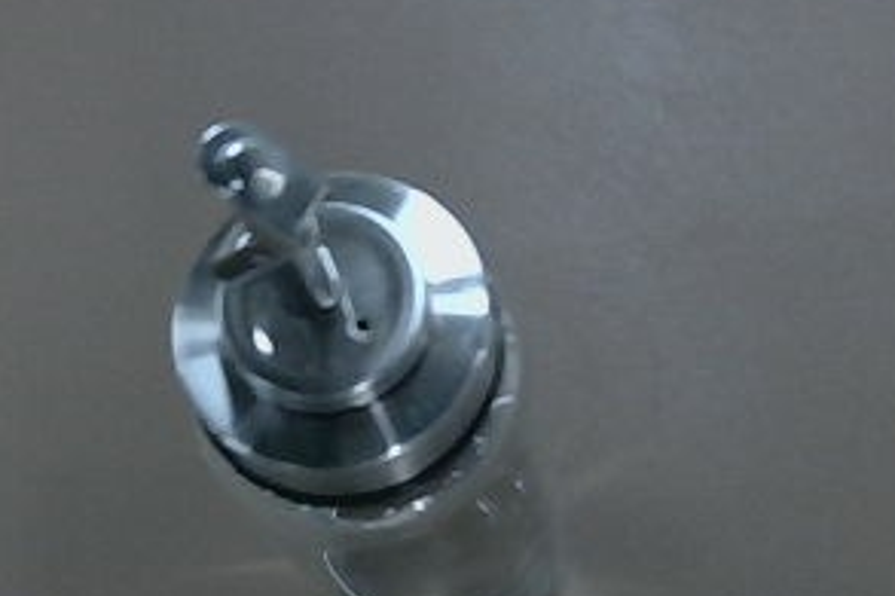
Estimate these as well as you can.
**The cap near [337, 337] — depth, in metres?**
0.224 metres

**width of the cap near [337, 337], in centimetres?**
5.3 centimetres

